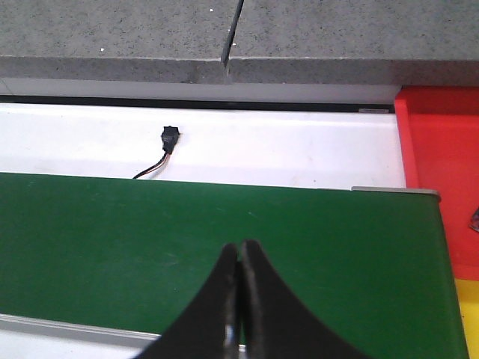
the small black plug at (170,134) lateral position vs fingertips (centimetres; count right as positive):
-9.8
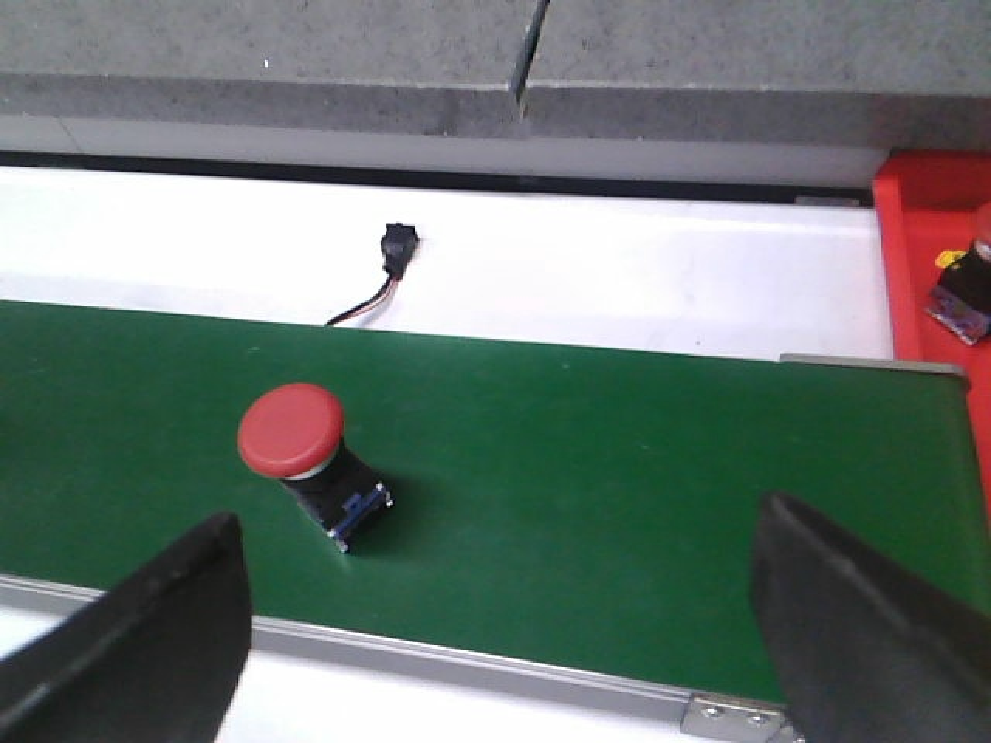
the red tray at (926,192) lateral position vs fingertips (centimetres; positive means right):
+25.4
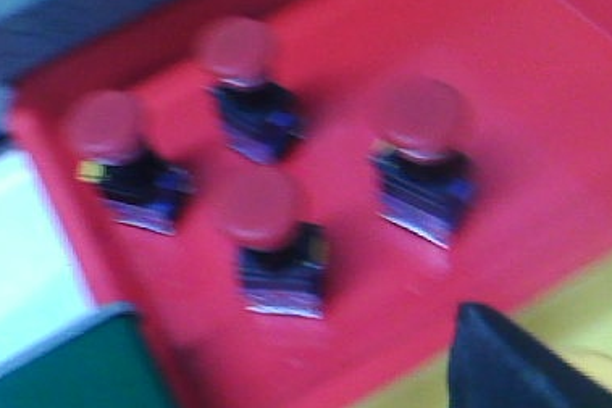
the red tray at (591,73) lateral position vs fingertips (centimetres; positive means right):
+19.3
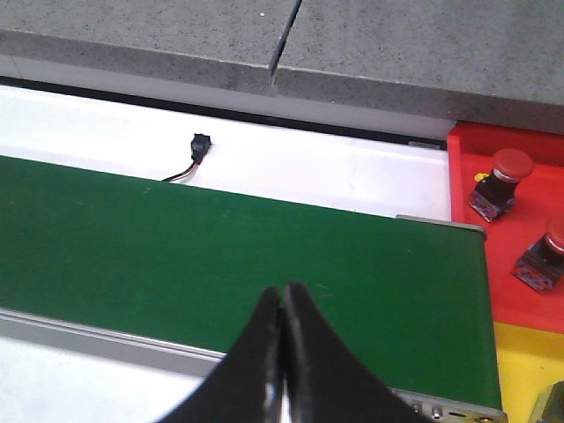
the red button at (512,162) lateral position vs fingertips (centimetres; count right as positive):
+21.9
